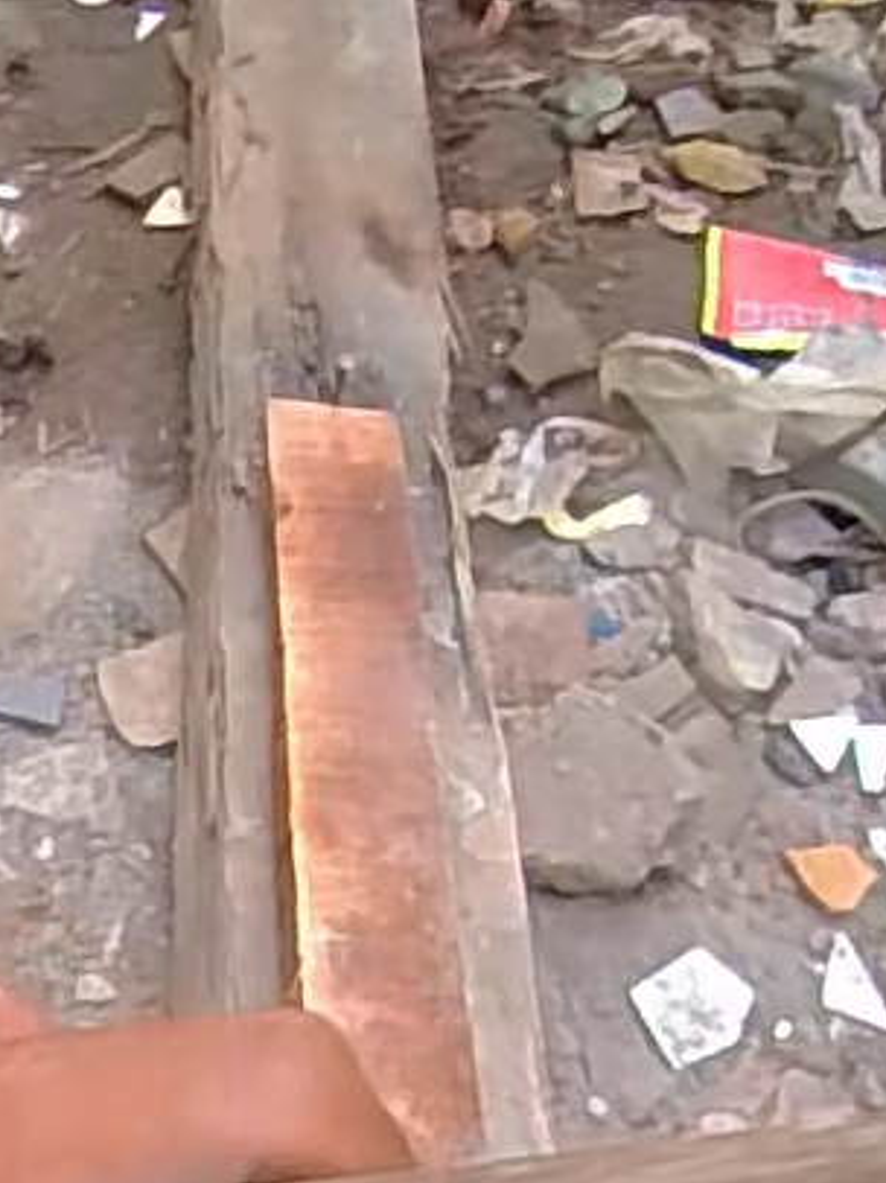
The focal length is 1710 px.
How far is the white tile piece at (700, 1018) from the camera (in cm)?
67.2
